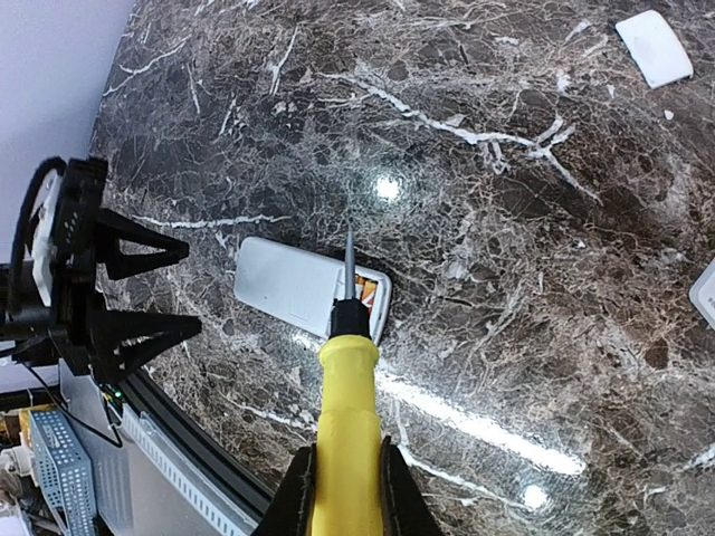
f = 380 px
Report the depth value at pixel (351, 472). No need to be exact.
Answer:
8 centimeters.
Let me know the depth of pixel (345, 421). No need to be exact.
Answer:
9 centimeters.
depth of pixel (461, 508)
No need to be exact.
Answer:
22 centimeters.
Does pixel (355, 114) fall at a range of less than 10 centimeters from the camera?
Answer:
No.
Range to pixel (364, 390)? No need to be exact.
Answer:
10 centimeters.
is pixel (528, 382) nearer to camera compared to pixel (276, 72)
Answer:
Yes.
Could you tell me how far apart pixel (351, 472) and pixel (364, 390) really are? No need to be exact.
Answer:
3 centimeters.
